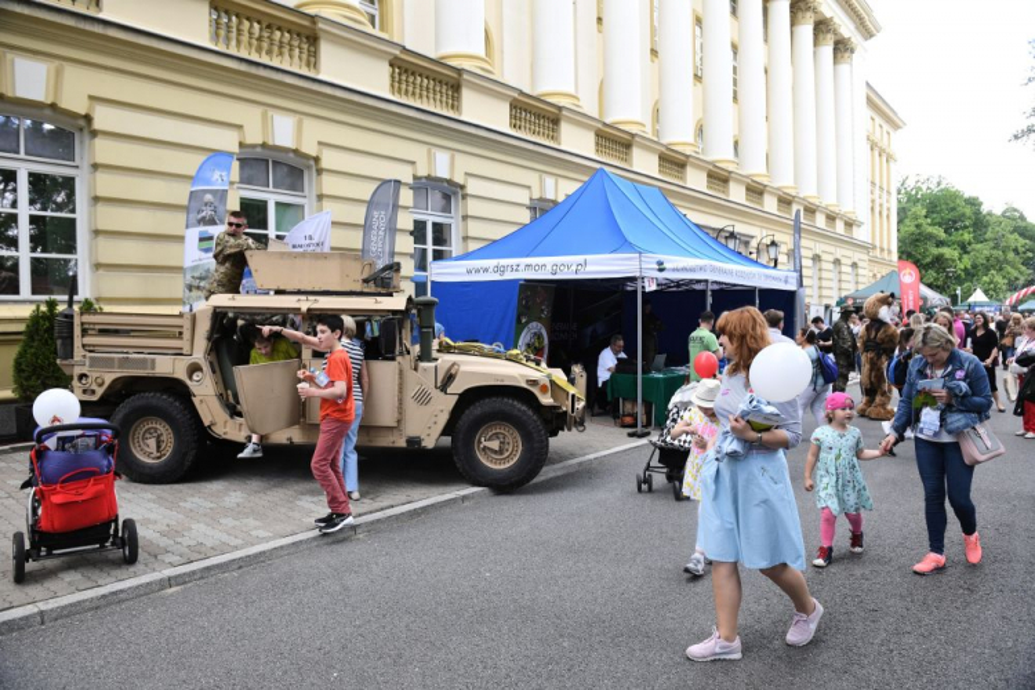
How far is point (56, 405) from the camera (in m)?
5.16
